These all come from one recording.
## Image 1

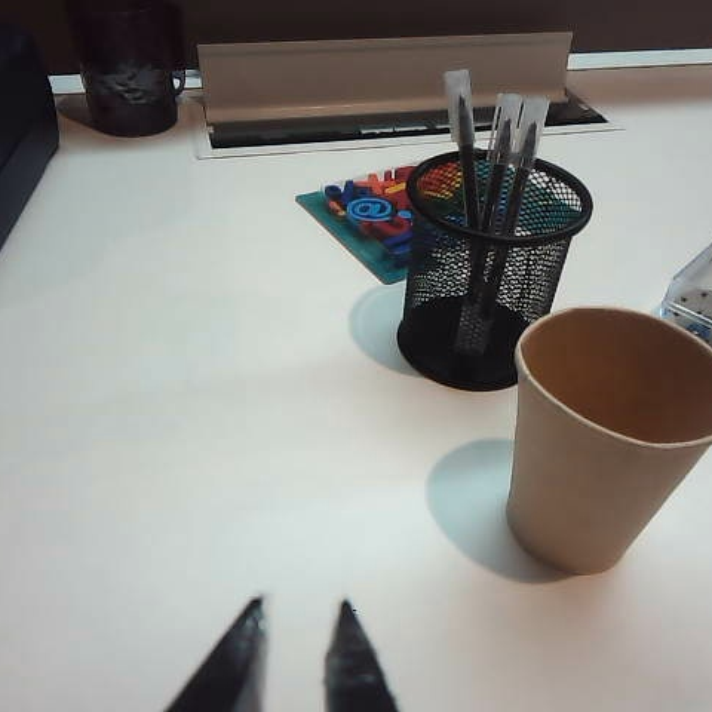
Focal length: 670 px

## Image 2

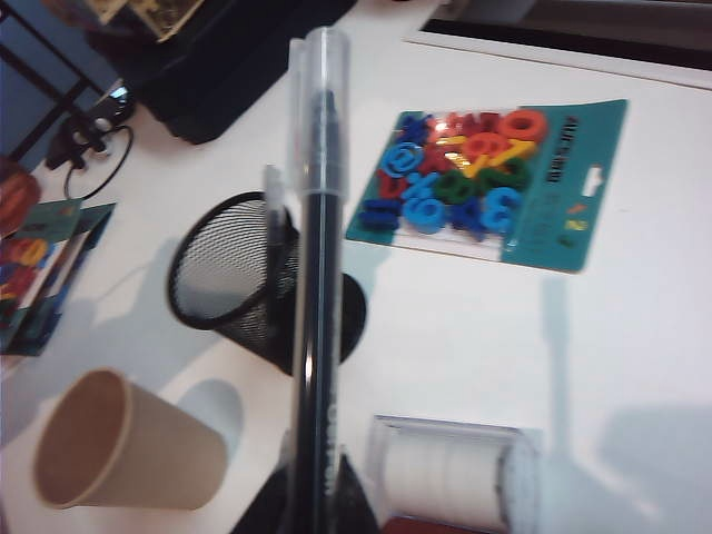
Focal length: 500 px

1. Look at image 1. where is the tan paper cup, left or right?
right
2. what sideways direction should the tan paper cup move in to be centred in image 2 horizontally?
right
